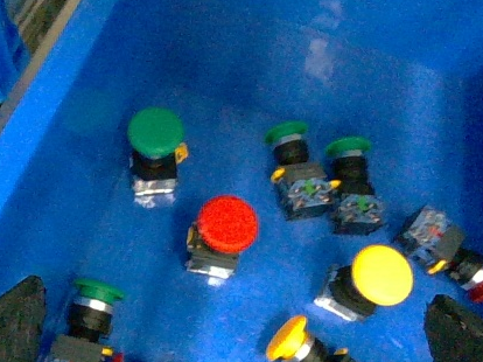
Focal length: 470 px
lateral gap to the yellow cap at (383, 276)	0.111m right
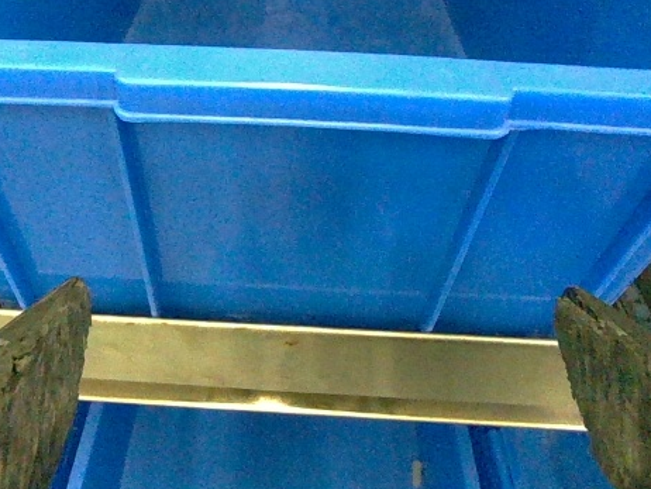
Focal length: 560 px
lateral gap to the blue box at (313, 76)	0.006m right
